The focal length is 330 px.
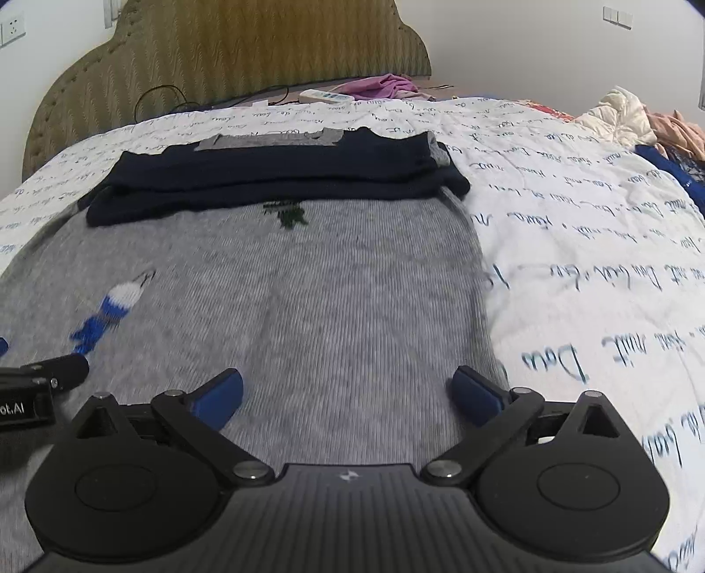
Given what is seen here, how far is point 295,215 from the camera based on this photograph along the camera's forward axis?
0.239 metres

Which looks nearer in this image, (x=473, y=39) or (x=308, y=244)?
(x=308, y=244)

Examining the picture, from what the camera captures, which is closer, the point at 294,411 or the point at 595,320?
the point at 294,411

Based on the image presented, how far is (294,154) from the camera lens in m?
0.311

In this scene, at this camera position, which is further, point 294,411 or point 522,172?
point 522,172

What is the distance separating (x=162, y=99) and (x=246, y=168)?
84.5cm

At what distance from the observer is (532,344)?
149 millimetres

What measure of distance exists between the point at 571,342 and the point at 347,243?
14.9 cm

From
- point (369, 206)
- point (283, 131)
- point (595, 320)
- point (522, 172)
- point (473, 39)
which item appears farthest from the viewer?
point (473, 39)

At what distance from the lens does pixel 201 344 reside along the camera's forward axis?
0.150 metres

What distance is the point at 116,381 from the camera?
130 mm

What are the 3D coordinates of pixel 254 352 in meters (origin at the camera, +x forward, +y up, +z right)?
(0.148, -0.027, -0.044)

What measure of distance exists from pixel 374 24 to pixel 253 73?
749 mm

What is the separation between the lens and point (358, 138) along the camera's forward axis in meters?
0.385

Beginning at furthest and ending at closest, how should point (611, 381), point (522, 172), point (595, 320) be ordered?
point (522, 172) → point (595, 320) → point (611, 381)

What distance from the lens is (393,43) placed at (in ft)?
4.452

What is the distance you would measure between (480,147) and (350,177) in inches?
9.06

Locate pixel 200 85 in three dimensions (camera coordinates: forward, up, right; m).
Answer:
(0.841, 0.695, -0.491)

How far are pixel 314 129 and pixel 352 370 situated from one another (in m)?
0.402

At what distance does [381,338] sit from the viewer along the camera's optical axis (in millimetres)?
155

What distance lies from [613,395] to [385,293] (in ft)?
0.447

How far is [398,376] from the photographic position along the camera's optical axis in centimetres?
13.9

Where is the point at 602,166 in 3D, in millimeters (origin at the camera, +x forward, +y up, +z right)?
(353, 192, 376)
